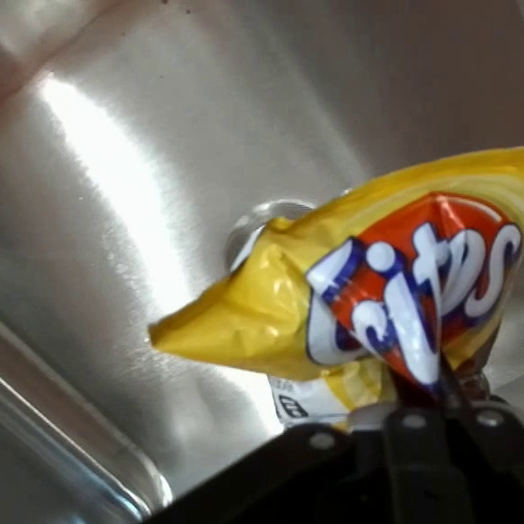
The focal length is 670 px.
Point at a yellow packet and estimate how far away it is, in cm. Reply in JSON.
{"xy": [374, 278], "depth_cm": 14.8}
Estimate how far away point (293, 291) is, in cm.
15.5
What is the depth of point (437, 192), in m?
0.15
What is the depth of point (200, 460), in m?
0.44
